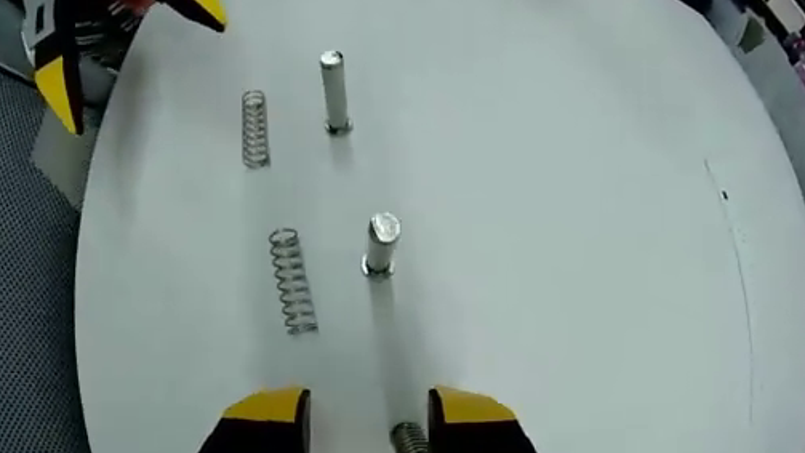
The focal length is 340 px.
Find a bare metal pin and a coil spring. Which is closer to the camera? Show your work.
Bare metal pin: at (332, 61), depth ≈ 14.7 cm
Coil spring: at (285, 245), depth ≈ 18.1 cm
Compare the depths: 14.7 < 18.1
Closer: bare metal pin
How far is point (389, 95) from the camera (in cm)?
21.2
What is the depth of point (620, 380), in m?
0.151
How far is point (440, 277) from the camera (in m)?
0.174
